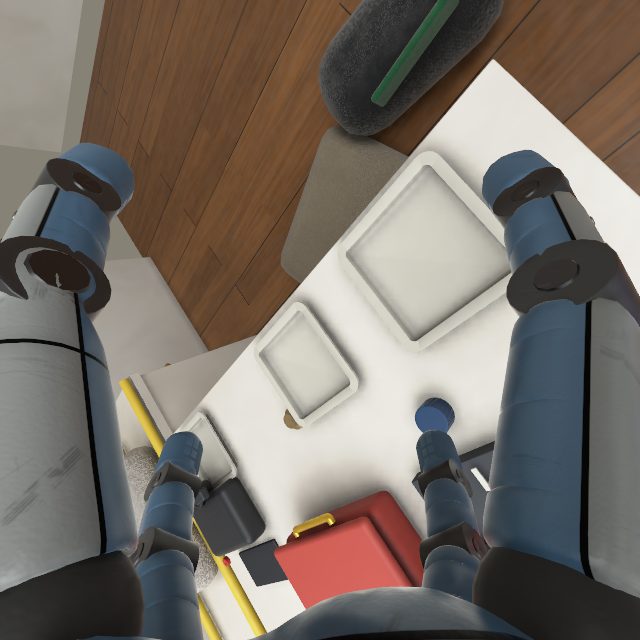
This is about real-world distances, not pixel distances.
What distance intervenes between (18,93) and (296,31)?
7.114 feet

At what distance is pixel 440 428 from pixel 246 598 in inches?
34.39

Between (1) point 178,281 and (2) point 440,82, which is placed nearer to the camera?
(2) point 440,82

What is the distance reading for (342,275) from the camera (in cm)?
51.3

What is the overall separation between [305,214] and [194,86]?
3.333 ft

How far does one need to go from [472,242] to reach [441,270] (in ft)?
0.154

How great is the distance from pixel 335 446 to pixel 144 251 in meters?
2.220

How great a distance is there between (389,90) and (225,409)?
0.880 metres

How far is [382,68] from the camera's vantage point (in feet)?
3.074

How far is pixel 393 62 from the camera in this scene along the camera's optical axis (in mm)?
921

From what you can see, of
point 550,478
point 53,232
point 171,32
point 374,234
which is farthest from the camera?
point 171,32

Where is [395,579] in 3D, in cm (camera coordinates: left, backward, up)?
(-10.1, -46.7, -34.8)

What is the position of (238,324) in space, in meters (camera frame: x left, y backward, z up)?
(0.449, -1.916, -0.025)

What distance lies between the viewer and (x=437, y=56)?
35.70 inches

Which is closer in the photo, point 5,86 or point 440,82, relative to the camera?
point 440,82

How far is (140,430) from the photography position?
116.0 centimetres

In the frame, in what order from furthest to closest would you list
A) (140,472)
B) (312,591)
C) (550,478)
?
(140,472), (312,591), (550,478)

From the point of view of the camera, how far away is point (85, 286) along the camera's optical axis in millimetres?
61

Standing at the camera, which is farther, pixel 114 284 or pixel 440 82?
pixel 114 284

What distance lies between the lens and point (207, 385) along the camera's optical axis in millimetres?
1263

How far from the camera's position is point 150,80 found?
1899mm

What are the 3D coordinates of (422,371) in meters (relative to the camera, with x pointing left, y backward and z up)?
(-0.139, -0.471, -0.070)

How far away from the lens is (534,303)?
0.202ft
